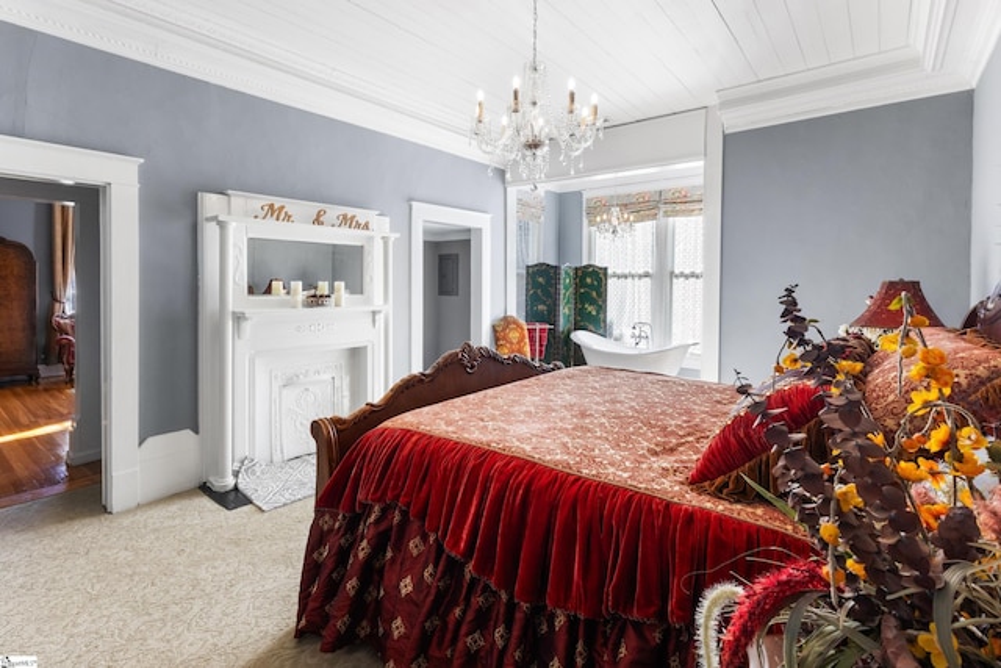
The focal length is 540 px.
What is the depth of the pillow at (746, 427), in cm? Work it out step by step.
Edge pixels: (688, 478), (819, 390)
Physical size ≈ 41.9 cm
Apparent size = √((819 - 688)² + (478 - 390)²) = 158 px
Depth = focal length · physical size / apparent size = 540 · 41.9 / 158 = 143.2 cm
